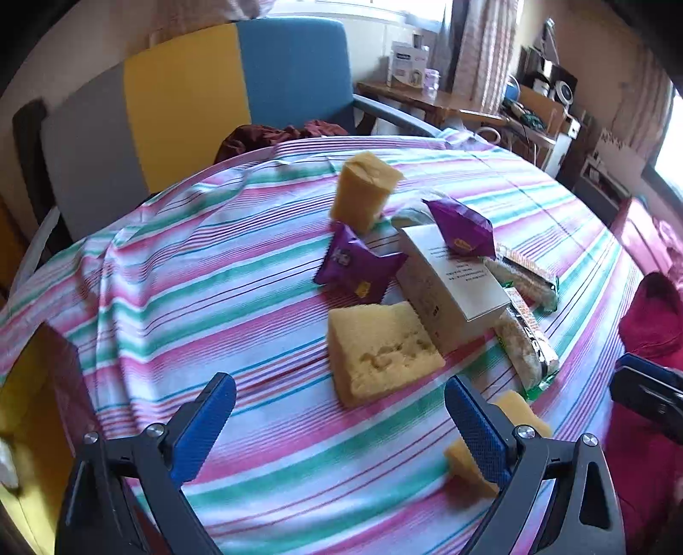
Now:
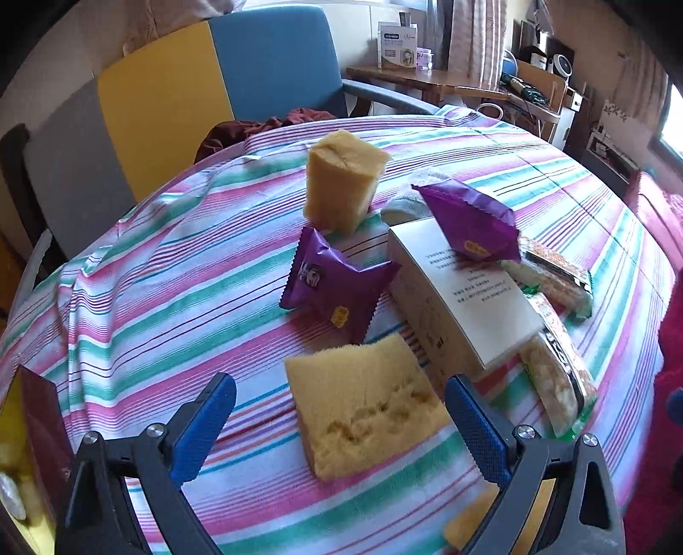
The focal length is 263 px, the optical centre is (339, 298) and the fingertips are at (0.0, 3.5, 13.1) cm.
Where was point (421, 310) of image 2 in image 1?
[421, 288]
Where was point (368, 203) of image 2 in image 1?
[381, 210]
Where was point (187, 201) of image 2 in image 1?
[222, 193]
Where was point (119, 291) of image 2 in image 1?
[155, 264]
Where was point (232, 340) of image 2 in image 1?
[272, 306]
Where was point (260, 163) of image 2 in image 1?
[289, 168]
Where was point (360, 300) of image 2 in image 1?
[378, 278]
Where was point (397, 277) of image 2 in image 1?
[404, 265]
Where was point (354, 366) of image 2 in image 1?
[377, 318]
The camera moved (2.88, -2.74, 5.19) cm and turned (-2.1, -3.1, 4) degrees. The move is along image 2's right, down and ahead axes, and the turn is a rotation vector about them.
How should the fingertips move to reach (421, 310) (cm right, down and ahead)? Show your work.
Same point in image 1: (421, 288)
Lens distortion: small
With the camera's turn undone = (421, 288) rotated by (2.1, 3.1, -4) degrees = (436, 272)
Parallax in y = 272 - 310 = -38 px
Pixels from centre = 272 - 298 = -26 px
Depth = (focal length * move down - pixels from centre * move ahead) / parallax = (263 * (-2.74) - (-26) * 5.19) / (-38) = (-720.62 - (-134.94)) / (-38) = -585.68 / (-38) = 15.4 cm
Right of the camera ~ 5.0 cm
Down from the camera ~ 0.7 cm
From the fingertips = (right, down, depth) - fingertips = (5.0, 0.7, 15.4) - (0.0, 3.5, 13.1) = (5.0, -2.8, 2.3) cm
Between the fingers? no
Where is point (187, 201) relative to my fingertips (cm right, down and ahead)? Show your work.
Same point in image 1: (222, 193)
Lens distortion: too large to triangulate
Estimated depth ~ 24.5 cm
Right of the camera ~ -17.1 cm
Down from the camera ~ -10.9 cm
From the fingertips = (right, down, depth) - fingertips = (-17.1, -10.9, 24.5) - (0.0, 3.5, 13.1) = (-17.1, -14.4, 11.4) cm
Between the fingers? no
